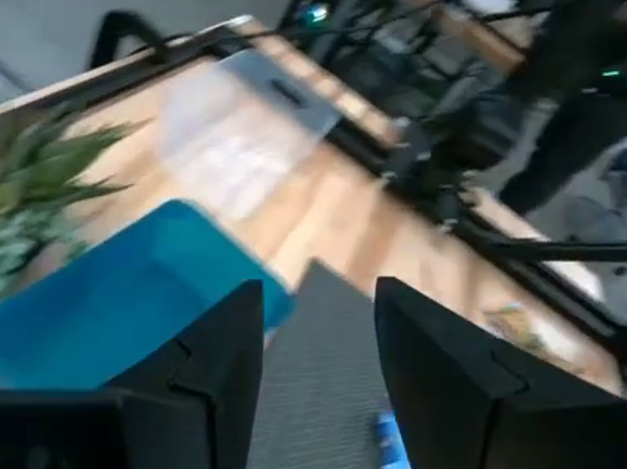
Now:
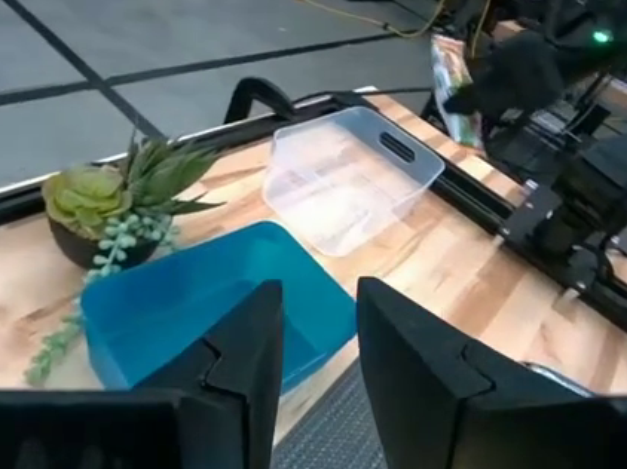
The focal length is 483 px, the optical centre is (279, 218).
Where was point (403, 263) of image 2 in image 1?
[304, 217]
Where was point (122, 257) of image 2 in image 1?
[17, 265]
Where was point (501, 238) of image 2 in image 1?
[387, 181]
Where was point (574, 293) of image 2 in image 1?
[444, 228]
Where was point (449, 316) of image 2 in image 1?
[350, 267]
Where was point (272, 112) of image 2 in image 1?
[148, 52]
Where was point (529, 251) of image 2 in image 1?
[409, 192]
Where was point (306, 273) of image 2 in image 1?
[224, 252]
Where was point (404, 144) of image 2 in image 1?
[297, 91]
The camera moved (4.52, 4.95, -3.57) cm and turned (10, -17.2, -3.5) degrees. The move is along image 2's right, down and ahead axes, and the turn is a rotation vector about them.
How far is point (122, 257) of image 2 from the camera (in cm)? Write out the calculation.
Same point in image 1: (17, 265)
Lens distortion: small
Without the rotation = (17, 265) rotated by (-10, 17.2, 3.5) degrees = (174, 332)
Parallax in y = 332 − 257 = 75 px
Pixels from centre = 332 − 218 = 114 px
Depth = (focal length × move down − pixels from centre × move ahead) ÷ parallax = (483 × 4.95 − 114 × (-3.57)) ÷ 75 = (2390.85 − (-406.98)) ÷ 75 = 2797.83 ÷ 75 = 37.3 cm
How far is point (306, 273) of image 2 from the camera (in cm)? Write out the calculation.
Same point in image 1: (224, 252)
Lens distortion: small
Without the rotation = (224, 252) rotated by (-10, 17.2, 3.5) degrees = (366, 341)
Parallax in y = 341 − 273 = 68 px
Pixels from centre = 341 − 218 = 123 px
Depth = (focal length × move down − pixels from centre × move ahead) ÷ parallax = (483 × 4.95 − 123 × (-3.57)) ÷ 68 = (2390.85 − (-439.11)) ÷ 68 = 2829.96 ÷ 68 = 41.6 cm
